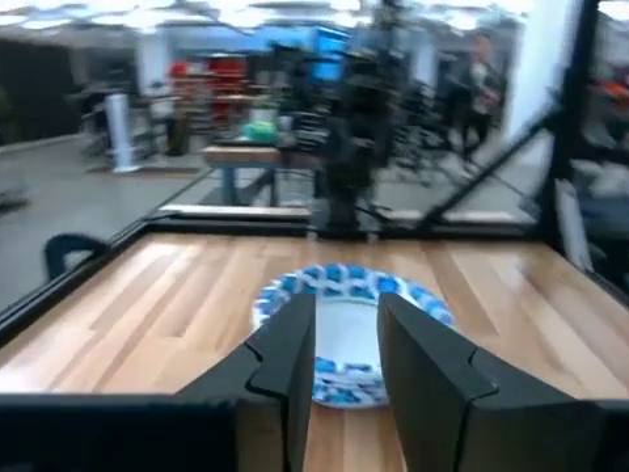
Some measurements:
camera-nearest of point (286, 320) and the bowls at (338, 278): point (286, 320)
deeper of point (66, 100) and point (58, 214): point (66, 100)
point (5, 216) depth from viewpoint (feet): 12.1
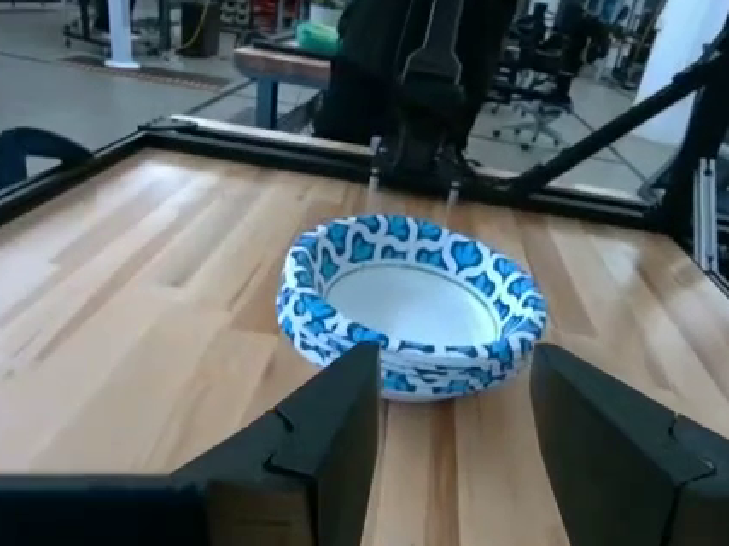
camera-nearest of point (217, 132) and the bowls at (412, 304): bowls at (412, 304)
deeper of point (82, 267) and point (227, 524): point (82, 267)
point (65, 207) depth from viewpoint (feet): 1.9
